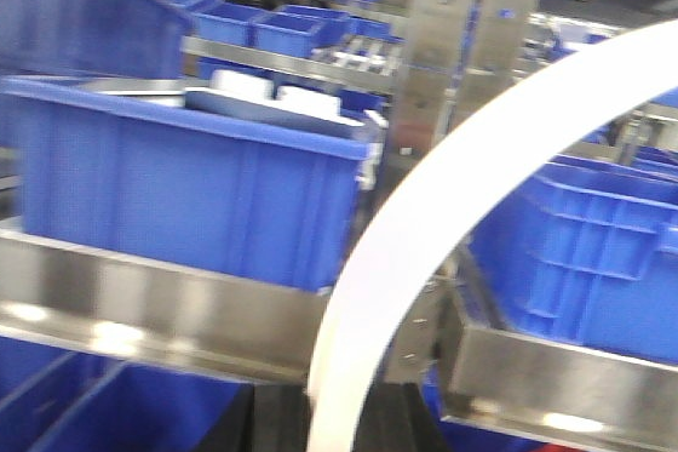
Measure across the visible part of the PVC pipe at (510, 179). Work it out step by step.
Actual size ≈ 7.9 cm
Opposite edges: (311, 406), (646, 27)
Apparent size = √((646 − 311)² + (406 − 27)²) = 506 px
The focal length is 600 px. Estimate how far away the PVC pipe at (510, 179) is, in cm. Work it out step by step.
Depth = focal length × actual size / apparent size = 600 × 7.9 / 506 = 9.4 cm
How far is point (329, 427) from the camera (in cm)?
9.8
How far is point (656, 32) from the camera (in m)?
0.091
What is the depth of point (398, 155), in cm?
59.7
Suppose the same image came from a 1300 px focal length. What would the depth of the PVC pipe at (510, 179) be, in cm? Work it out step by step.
Depth = focal length × actual size / apparent size = 1300 × 7.9 / 506 = 20.3 cm
